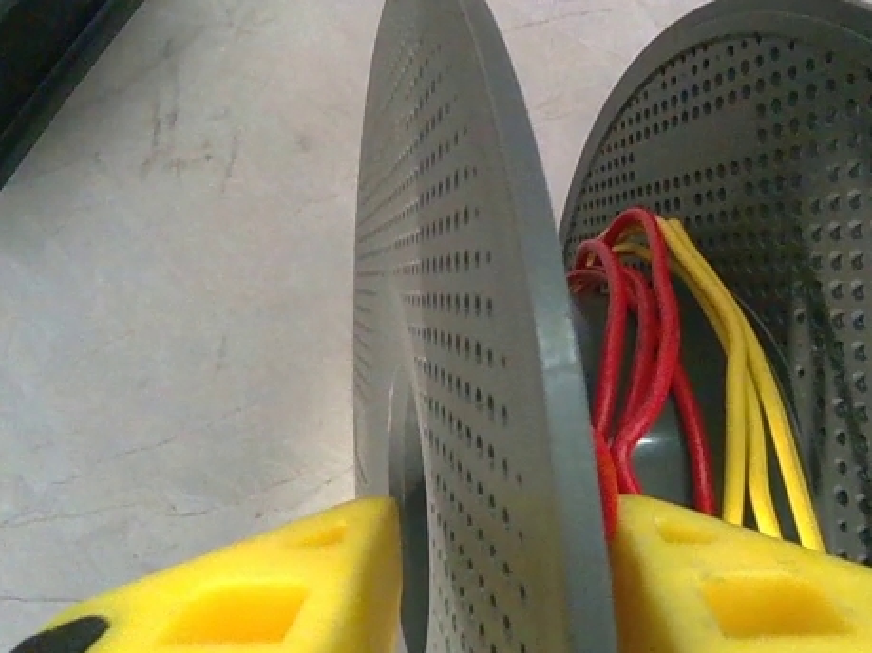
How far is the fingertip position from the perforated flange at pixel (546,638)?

That's about 26 mm.

